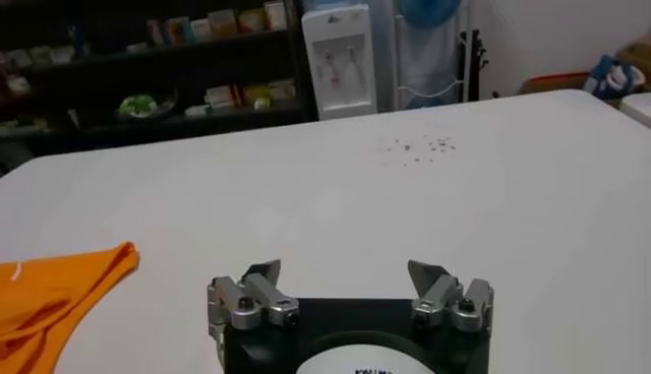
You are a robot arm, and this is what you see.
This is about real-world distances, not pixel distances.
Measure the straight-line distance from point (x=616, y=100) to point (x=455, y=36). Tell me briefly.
Around 0.819 m.

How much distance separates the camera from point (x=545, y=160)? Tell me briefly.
I'd say 0.456 m.

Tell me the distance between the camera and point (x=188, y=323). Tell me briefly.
Around 0.329 m.

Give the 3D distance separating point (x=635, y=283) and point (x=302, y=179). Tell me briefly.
approx 0.395 m

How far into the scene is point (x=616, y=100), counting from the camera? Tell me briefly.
About 1.554 m.

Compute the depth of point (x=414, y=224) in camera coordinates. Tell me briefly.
It's about 0.394 m away.

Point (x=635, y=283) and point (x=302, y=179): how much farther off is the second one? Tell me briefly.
Something like 0.229 m.

